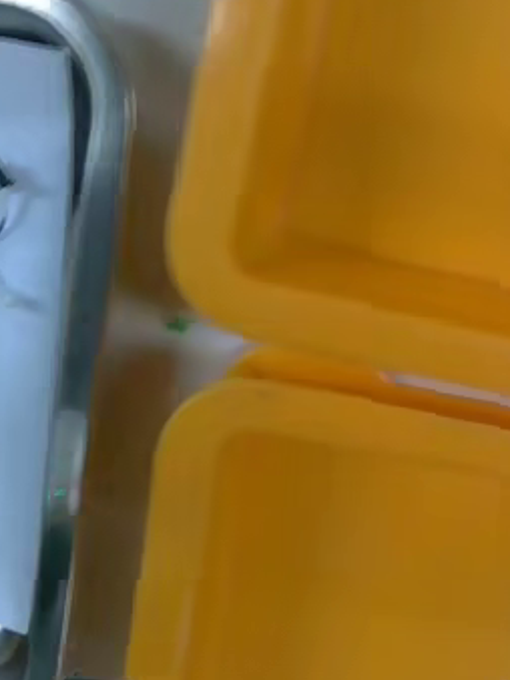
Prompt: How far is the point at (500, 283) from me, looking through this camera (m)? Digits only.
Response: 0.259

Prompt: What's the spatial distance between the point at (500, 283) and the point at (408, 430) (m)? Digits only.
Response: 0.079

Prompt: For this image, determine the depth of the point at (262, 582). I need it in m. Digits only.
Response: 0.295

